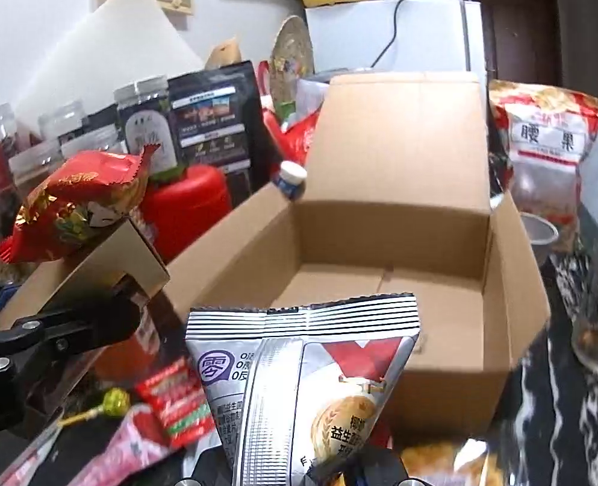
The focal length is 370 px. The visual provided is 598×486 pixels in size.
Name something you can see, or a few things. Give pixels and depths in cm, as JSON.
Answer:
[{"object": "small box", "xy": [91, 275], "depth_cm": 12.6}, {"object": "silver snack packet", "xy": [295, 377], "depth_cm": 8.5}, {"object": "dark marbled table", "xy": [548, 419], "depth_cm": 22.5}, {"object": "lollipop", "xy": [109, 401], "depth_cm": 28.2}, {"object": "open box", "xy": [404, 245], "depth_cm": 42.3}]

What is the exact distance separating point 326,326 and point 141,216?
0.318 metres

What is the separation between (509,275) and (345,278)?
215mm

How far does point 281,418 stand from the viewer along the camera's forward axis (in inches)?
3.04

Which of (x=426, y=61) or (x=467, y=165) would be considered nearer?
(x=467, y=165)

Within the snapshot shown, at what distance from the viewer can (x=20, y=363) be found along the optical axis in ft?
0.269

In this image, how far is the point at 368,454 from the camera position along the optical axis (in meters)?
0.088

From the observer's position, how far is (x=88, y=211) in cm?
11.9

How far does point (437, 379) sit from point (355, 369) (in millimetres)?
136

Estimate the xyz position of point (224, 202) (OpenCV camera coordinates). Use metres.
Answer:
(-0.082, -0.047, 0.409)

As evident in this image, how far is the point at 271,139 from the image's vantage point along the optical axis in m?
0.483

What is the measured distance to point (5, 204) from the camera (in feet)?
1.087

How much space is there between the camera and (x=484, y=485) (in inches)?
6.40

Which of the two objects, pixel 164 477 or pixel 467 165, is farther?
pixel 467 165

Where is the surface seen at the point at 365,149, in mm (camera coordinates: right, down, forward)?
(82, -121, 457)

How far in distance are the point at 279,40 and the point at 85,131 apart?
0.432 meters

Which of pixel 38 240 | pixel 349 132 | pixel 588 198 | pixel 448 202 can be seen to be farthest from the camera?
pixel 588 198

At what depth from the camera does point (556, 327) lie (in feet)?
1.043
